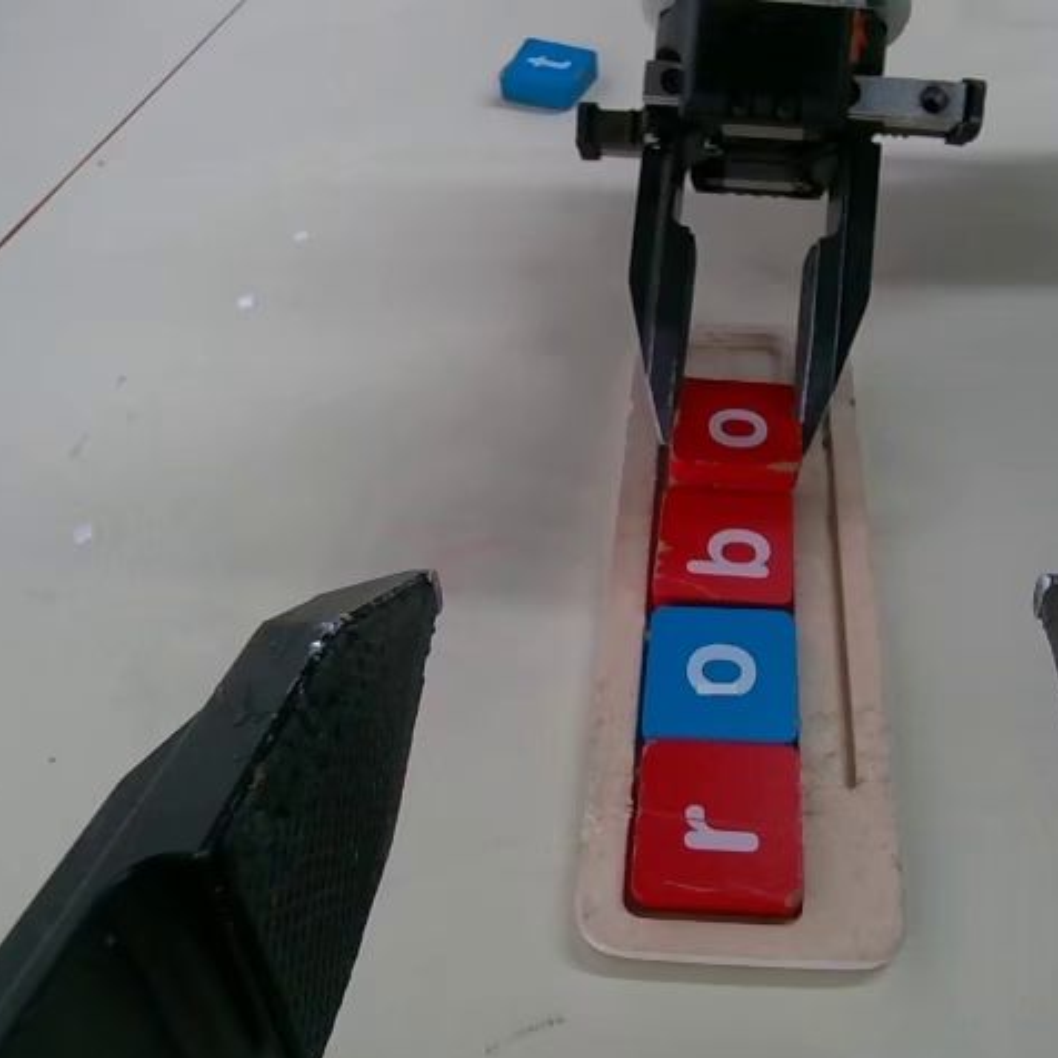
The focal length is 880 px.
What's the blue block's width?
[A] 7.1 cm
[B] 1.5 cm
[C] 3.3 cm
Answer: C
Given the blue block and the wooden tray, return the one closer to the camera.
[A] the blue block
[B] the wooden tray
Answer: B
